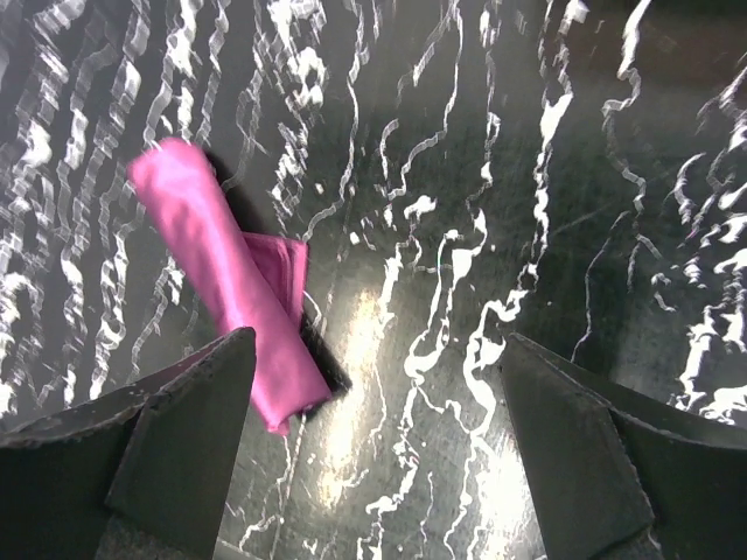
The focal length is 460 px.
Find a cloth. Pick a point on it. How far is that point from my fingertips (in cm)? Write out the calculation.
Where the fingertips would meet: at (372, 344), depth ≈ 14.9 cm
Cloth: at (177, 189), depth ≈ 34.5 cm
Forward = object depth - fingertip depth = 34.5 - 14.9 = 19.6 cm
Right of the fingertips ≈ -15.0 cm
Down from the fingertips ≈ -9.2 cm
Straight-line distance = √(forward² + right² + down²) = √(19.6² + (-15.0)² + (-9.2)²) = 26.3 cm
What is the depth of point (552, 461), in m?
0.107
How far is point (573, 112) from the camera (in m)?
0.287
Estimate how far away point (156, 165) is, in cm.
35.1
